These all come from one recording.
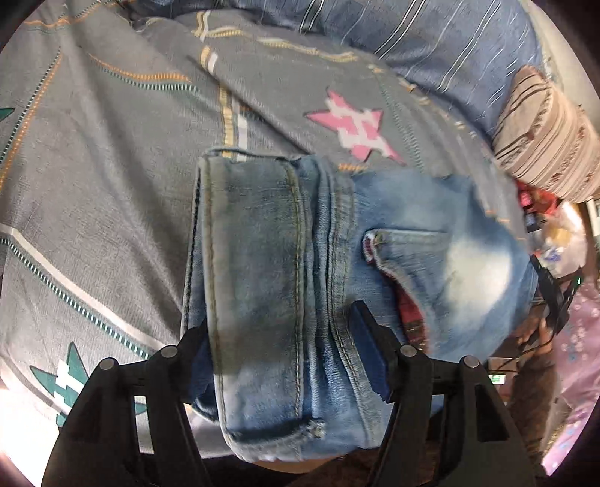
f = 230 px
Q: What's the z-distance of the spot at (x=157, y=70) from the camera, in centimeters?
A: 12.3 centimeters
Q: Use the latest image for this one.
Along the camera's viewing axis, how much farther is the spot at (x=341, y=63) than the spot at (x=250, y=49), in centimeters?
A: 4.6 centimeters
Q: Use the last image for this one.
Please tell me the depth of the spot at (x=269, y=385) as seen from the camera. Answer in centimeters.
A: 9.6 centimeters
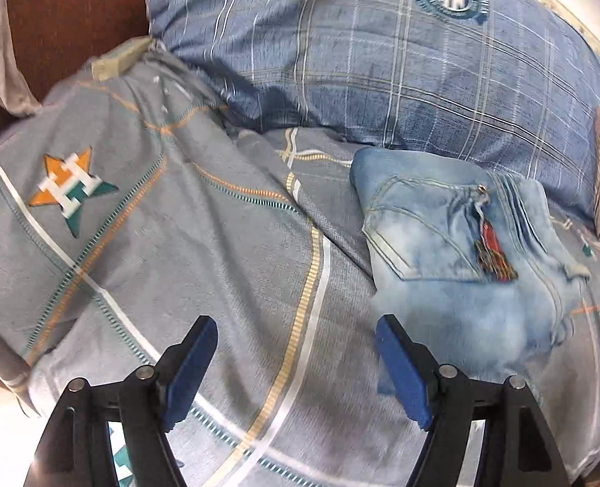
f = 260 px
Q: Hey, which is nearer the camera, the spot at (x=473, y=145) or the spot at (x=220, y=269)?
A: The spot at (x=220, y=269)
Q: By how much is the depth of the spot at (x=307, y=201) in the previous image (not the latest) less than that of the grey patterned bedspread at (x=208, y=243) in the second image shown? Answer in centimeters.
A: 11.6 centimeters
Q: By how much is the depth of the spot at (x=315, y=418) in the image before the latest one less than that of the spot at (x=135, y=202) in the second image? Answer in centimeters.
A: 13.8 centimeters
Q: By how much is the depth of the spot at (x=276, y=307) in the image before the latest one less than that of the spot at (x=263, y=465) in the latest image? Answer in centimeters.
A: 2.1 centimeters
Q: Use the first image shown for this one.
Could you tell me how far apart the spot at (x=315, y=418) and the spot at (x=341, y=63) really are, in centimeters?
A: 33.9 centimeters
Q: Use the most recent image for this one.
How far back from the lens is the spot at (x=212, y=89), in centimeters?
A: 38.5 centimeters
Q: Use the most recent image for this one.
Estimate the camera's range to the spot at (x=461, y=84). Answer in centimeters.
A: 32.7 centimeters
